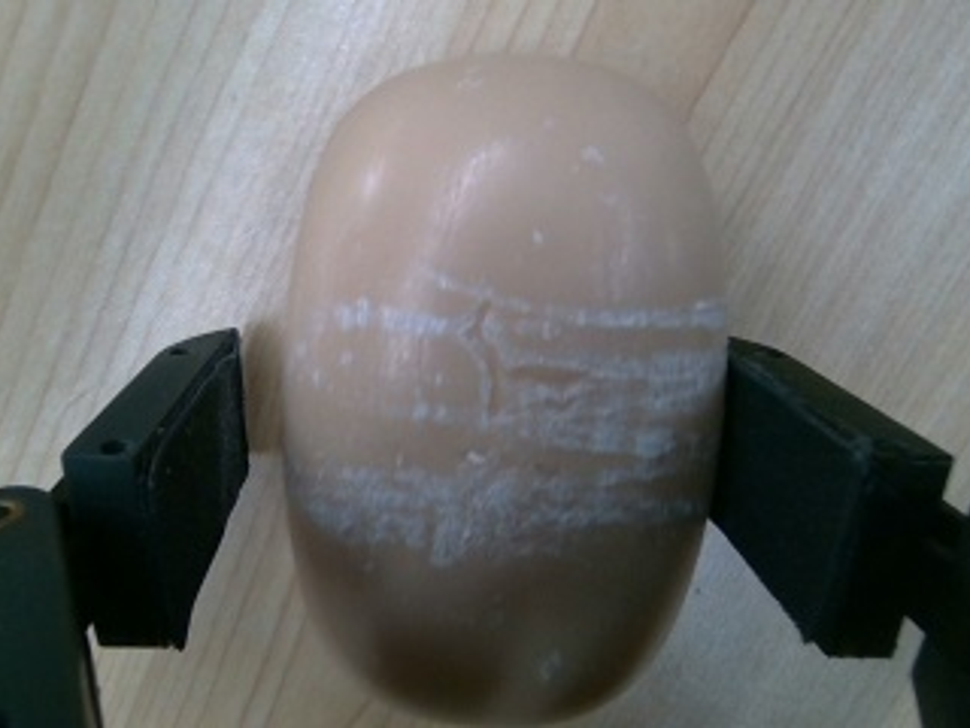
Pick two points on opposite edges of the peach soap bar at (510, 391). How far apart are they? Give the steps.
Physical span ≈ 5.2 cm
Edge pixels: (283, 391), (722, 391)
Span in pixels = 722 − 283 = 439 px
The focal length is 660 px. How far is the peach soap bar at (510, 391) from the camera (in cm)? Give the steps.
Distance = focal length × physical span ÷ span in pixels = 660 × 5.2 ÷ 439 = 7.8 cm
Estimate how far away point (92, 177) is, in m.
0.103
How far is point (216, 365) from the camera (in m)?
0.084
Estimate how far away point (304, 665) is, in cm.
11.4
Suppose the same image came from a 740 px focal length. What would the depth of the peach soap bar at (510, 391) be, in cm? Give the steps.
Distance = focal length × physical span ÷ span in pixels = 740 × 5.2 ÷ 439 = 8.8 cm
